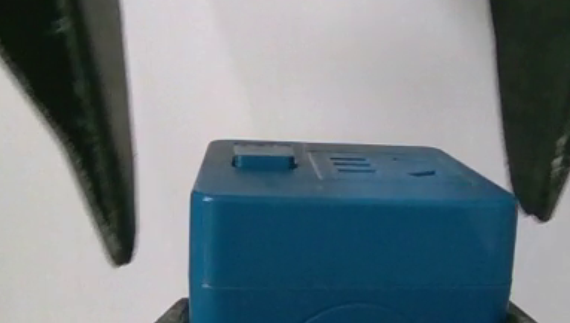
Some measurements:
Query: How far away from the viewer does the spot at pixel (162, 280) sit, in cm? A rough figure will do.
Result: 80 centimeters
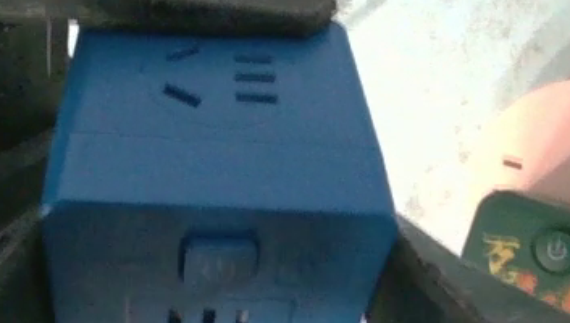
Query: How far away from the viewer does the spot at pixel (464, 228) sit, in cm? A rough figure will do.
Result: 33 centimeters
